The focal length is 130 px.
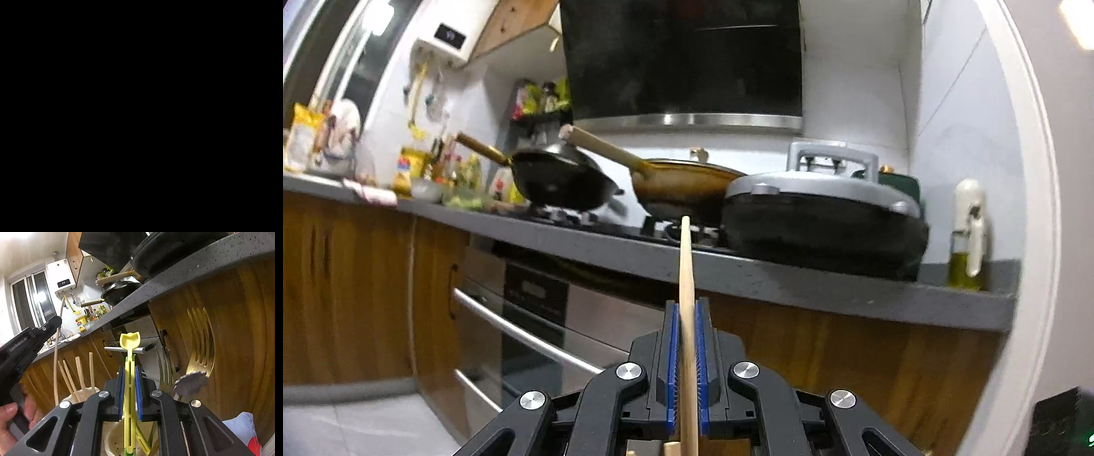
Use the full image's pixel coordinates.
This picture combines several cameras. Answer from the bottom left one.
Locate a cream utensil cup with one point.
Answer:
[114,448]

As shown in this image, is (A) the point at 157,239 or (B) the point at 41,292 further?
(B) the point at 41,292

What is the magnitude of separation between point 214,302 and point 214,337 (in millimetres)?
79

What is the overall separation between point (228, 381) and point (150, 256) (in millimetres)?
350

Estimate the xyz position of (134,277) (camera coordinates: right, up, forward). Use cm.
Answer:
(-1.2, 36.8, 62.5)

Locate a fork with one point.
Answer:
(168, 369)

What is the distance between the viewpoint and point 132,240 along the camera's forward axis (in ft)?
2.48

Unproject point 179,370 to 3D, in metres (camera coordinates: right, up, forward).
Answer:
(0.141, -0.089, 0.396)

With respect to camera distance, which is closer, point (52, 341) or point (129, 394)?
point (129, 394)

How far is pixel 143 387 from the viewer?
0.298 feet

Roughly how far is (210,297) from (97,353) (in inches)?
50.22

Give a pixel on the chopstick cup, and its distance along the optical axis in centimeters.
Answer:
(73, 396), 16.2 centimeters

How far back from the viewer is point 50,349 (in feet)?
3.44

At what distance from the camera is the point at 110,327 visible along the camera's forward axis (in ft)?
2.86

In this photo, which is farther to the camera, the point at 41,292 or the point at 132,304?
the point at 41,292

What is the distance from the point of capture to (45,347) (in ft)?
4.56

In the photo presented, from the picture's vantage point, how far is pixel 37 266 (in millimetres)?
1324

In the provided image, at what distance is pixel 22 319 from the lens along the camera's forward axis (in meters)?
1.32

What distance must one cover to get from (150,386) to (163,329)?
29.3cm

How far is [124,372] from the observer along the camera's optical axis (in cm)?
11.2

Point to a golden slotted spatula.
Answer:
(201, 348)
